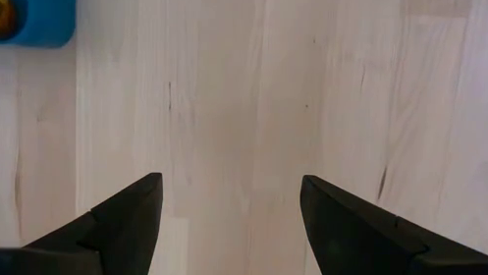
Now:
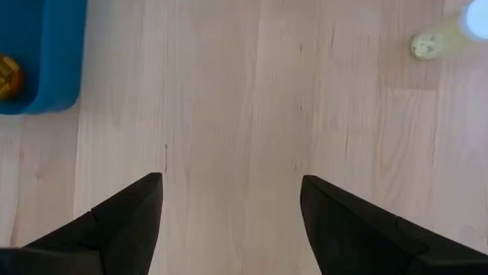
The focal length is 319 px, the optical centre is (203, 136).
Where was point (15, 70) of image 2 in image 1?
[4, 3]
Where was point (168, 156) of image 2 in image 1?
[172, 94]
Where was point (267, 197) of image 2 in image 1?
[277, 136]
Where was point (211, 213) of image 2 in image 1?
[218, 153]
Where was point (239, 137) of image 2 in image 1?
[247, 73]
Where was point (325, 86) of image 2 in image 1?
[342, 15]
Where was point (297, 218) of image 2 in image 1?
[307, 157]
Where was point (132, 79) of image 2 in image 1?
[130, 10]
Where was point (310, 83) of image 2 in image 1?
[326, 12]
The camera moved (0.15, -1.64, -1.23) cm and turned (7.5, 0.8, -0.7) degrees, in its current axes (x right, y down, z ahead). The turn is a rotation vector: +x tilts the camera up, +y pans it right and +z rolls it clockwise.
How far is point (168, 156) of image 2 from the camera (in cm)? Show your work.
Same point in image 1: (172, 94)
Lens distortion: small
Without the rotation = (172, 94) rotated by (-7.5, -0.8, 0.7) degrees = (168, 136)
Disparity in y = 136 - 156 = -20 px
Pixels from centre = 136 - 136 = 0 px
Depth = (focal length · move down - pixels from centre · move ahead) / disparity = (319 · (-1.64) - 0 · (-1.23)) / (-20) = (-523.16 - 0) / (-20) = -523.16 / (-20) = 26.2 cm
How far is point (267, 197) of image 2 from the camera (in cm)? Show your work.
Same point in image 1: (277, 136)
Lens distortion: small
Without the rotation = (277, 136) rotated by (-7.5, -0.8, 0.7) degrees = (273, 179)
Disparity in y = 179 - 197 = -18 px
Pixels from centre = 179 - 136 = 43 px
Depth = (focal length · move down - pixels from centre · move ahead) / disparity = (319 · (-1.64) - 43 · (-1.23)) / (-18) = (-523.16 - (-52.89)) / (-18) = -470.27 / (-18) = 26.1 cm
